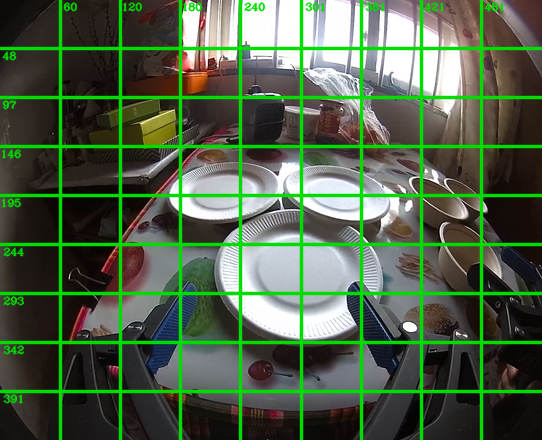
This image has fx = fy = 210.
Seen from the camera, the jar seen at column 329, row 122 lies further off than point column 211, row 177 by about 13.5 centimetres.
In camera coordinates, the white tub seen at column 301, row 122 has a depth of 52.4 centimetres.
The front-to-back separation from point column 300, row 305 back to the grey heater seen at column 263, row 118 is 25.9 centimetres.
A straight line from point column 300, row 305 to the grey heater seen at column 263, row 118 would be 41.9 centimetres long.
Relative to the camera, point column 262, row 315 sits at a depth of 16.6 centimetres.
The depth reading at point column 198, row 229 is 25.8 centimetres.
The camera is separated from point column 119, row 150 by 43.1 centimetres.
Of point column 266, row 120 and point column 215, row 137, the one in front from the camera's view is point column 266, row 120.
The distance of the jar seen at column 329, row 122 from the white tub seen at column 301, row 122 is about 8.3 centimetres.
